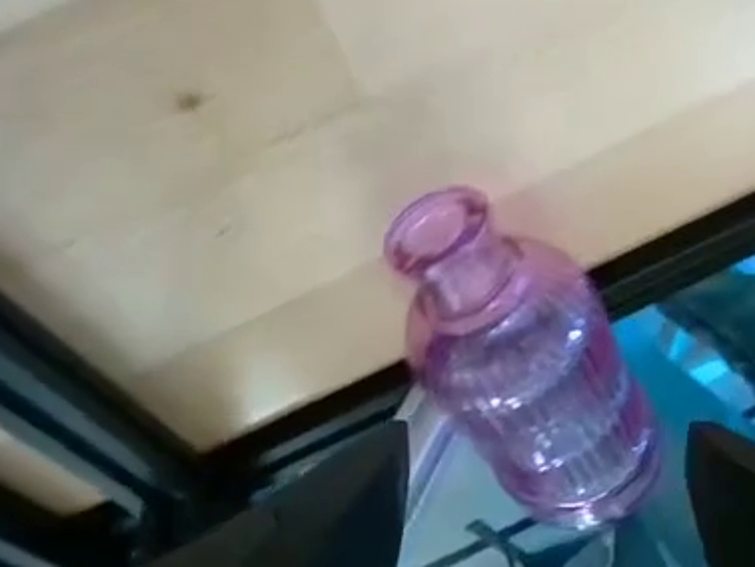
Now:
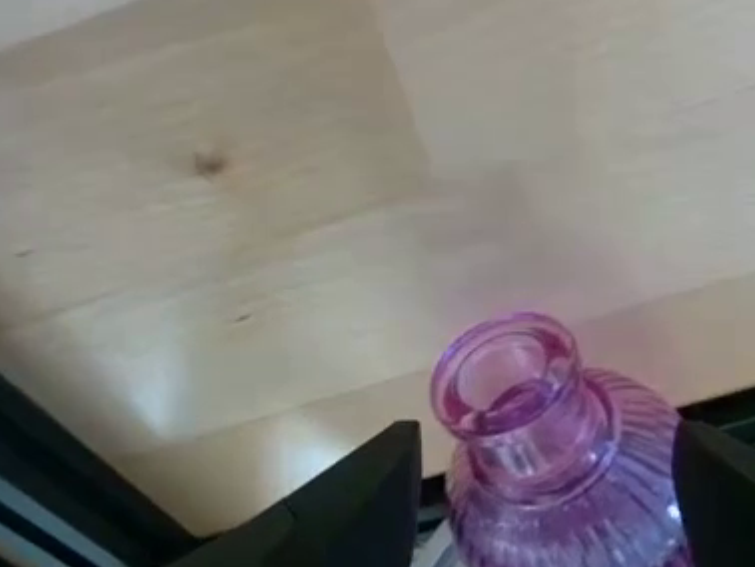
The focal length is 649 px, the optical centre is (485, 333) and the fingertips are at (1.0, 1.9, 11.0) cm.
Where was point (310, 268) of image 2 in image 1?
[274, 179]
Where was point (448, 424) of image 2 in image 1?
[399, 268]
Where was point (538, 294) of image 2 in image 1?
[456, 181]
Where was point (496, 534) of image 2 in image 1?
[453, 365]
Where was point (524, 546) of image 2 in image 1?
[473, 367]
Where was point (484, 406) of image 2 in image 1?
[424, 252]
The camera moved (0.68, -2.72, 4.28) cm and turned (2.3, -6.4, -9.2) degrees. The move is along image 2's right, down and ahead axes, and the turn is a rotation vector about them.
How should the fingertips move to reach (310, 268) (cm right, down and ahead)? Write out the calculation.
Match in image 1: (274, 179)
Lens distortion: small
Without the rotation = (274, 179) rotated by (-2.3, 6.4, 9.2) degrees = (377, 185)
Disparity in y = 185 − 268 = -83 px
Pixels from centre = 185 − 333 = -148 px
Depth = (focal length × move down − pixels from centre × move ahead) / disparity = (649 × (-2.72) − (-148) × 4.28) / (-83) = (-1765.28 − (-633.44)) / (-83) = -1131.84 / (-83) = 13.6 cm
Right of the camera = (x − centre x) × depth / focal length = (310 − 485) × 13.6 / 649 = -3.7 cm
Down from the camera = (y − centre y) × depth / focal length = (268 − 333) × 13.6 / 649 = -1.4 cm
Offset = (right, down, depth) − fingertips = (-3.7, -1.4, 13.6) − (1.0, 1.9, 11.0) = (-4.7, -3.3, 2.6) cm
Between the fingers? no
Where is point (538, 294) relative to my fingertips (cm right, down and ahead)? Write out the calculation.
Match in image 1: (456, 181)
Lens distortion: small
Without the rotation = (456, 181) rotated by (-2.3, 6.4, 9.2) degrees = (551, 211)
Disparity in y = 211 − 294 = -83 px
Pixels from centre = 211 − 333 = -122 px
Depth = (focal length × move down − pixels from centre × move ahead) / disparity = (649 × (-2.72) − (-122) × 4.28) / (-83) = (-1765.28 − (-522.16)) / (-83) = -1243.12 / (-83) = 15.0 cm
Right of the camera = (x − centre x) × depth / focal length = (538 − 485) × 15.0 / 649 = 1.2 cm
Down from the camera = (y − centre y) × depth / focal length = (294 − 333) × 15.0 / 649 = -0.9 cm
Offset = (right, down, depth) − fingertips = (1.2, -0.9, 15.0) − (1.0, 1.9, 11.0) = (0.2, -2.8, 4.0) cm
Between the fingers? no
